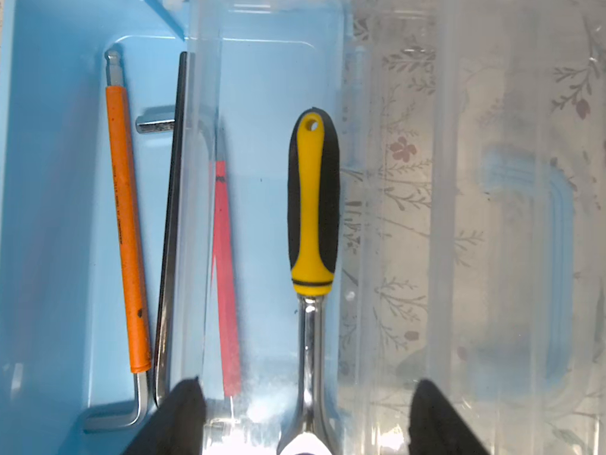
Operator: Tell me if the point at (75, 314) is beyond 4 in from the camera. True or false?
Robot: true
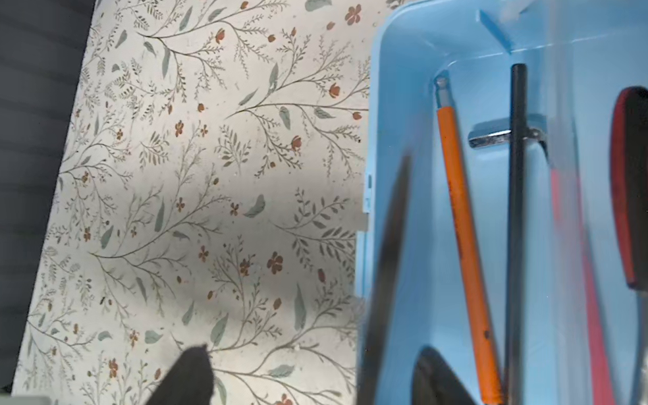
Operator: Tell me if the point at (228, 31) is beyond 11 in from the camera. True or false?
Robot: true
